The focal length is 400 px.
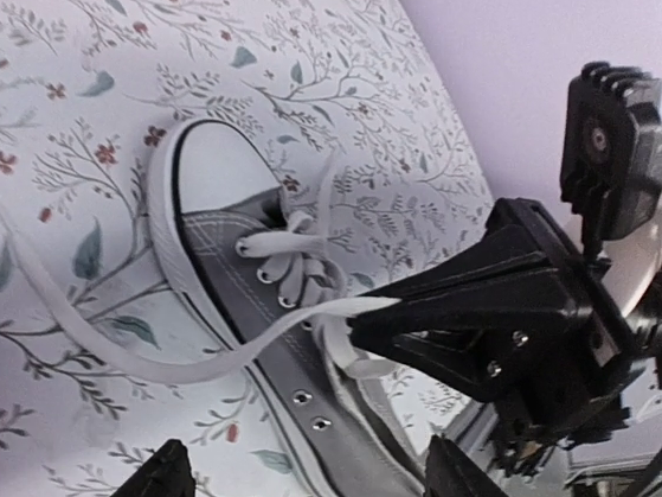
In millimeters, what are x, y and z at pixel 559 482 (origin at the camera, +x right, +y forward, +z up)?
(405, 547, -401)

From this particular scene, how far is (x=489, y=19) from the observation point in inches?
23.74

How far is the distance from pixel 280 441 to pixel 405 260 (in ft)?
0.684

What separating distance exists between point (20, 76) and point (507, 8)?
2.337 ft

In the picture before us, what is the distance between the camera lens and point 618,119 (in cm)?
9.3

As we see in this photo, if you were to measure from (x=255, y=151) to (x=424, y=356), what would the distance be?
0.144 m

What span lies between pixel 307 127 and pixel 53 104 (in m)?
0.200

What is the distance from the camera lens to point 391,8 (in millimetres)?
601

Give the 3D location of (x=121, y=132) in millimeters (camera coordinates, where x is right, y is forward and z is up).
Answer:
(-119, 203, 67)

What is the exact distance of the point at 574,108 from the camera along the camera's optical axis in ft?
0.373

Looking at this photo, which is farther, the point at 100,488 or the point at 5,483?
the point at 100,488

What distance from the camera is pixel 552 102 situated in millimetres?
565

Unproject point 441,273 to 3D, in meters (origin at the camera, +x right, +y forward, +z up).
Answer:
(0.041, 0.145, -0.009)

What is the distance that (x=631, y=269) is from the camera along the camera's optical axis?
154mm

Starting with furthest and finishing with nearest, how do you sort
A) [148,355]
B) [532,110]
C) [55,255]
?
[532,110]
[148,355]
[55,255]

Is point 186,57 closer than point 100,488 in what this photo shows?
No

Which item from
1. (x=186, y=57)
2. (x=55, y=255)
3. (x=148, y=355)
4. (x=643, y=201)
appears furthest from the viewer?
(x=186, y=57)

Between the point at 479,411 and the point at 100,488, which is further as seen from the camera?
the point at 479,411

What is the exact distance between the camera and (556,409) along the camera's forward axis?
0.139 m

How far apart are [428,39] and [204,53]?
56.4 centimetres

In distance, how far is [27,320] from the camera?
14.2cm

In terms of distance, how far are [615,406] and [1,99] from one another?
0.587 metres

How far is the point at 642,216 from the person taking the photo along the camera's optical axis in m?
0.106
